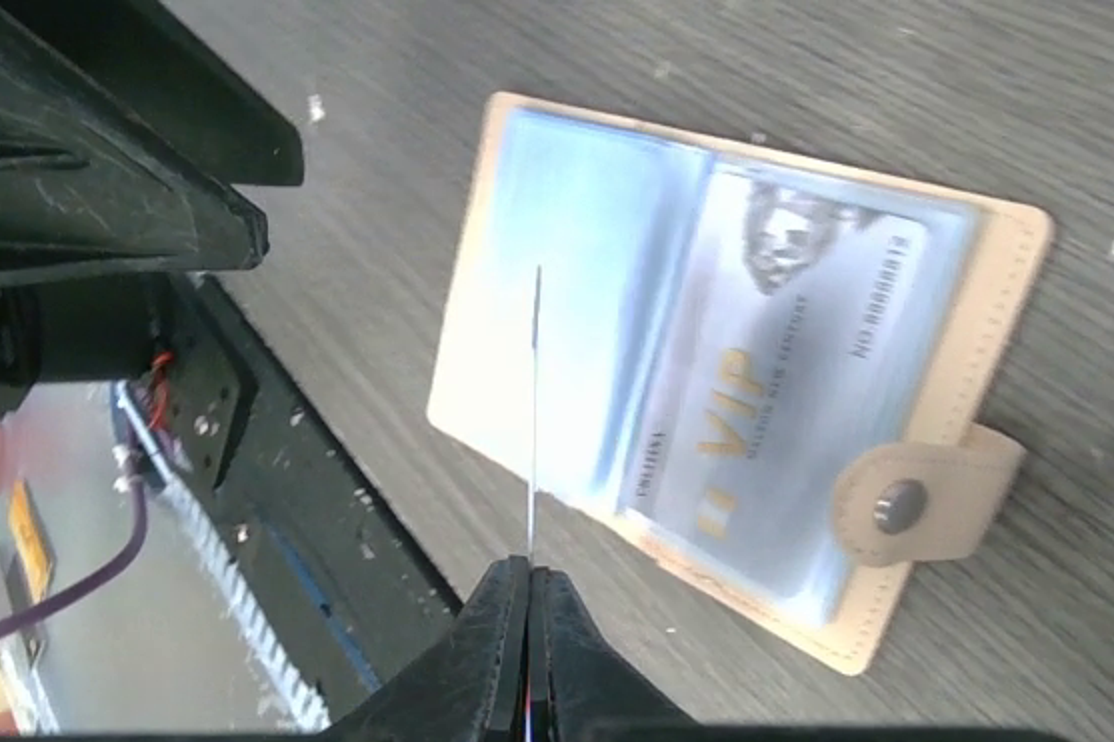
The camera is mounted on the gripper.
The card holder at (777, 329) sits 8 inches from the camera.
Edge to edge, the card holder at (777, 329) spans 4 inches.
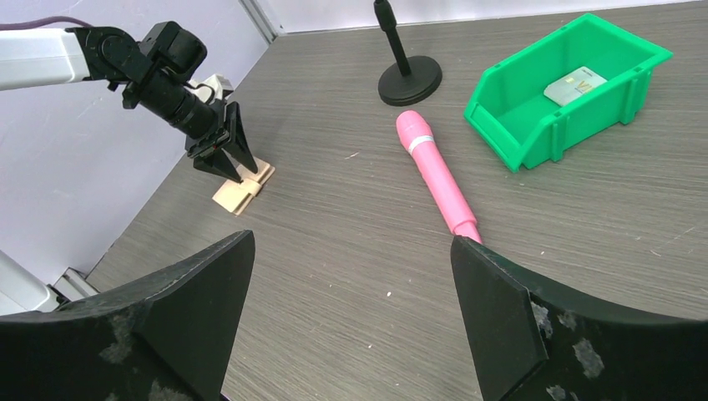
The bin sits 18 inches from the camera.
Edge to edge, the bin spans 5 inches.
